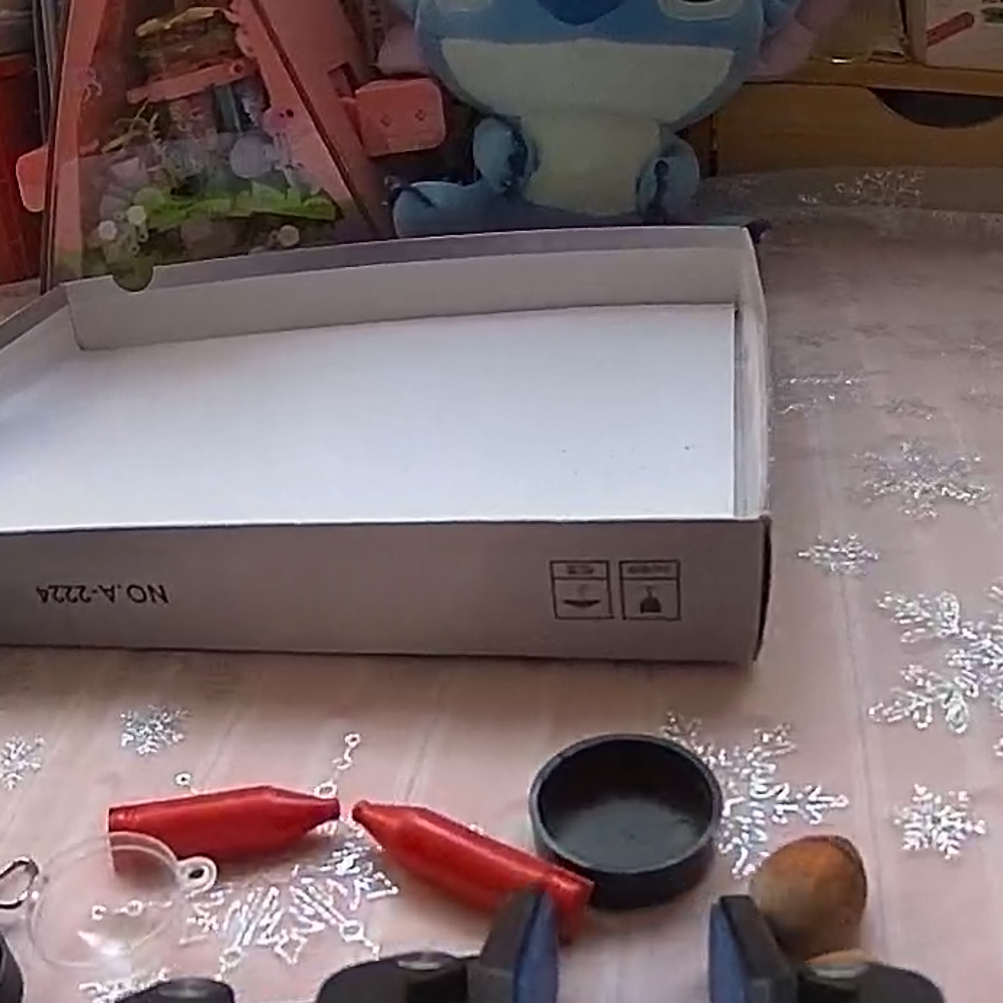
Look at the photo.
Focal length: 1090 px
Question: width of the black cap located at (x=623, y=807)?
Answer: 0.033 metres

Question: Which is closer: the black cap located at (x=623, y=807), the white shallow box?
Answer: The black cap

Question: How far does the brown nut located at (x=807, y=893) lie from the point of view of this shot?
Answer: 0.157 metres

